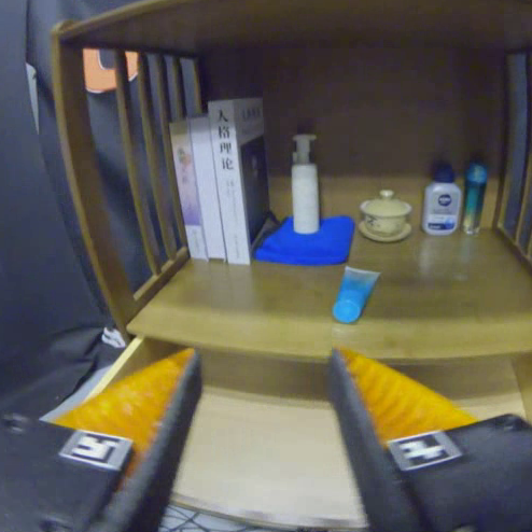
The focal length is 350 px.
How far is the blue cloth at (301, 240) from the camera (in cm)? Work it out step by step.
Physical size ≈ 13.5 cm
Opposite edges: (264, 240), (351, 240)
Size in pixels = 351 - 264 = 87 px
Distance from the camera = focal length · physical size / size in pixels = 350 · 13.5 / 87 = 54.3 cm
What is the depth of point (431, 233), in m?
0.55
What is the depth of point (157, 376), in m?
0.11
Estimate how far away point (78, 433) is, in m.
0.06
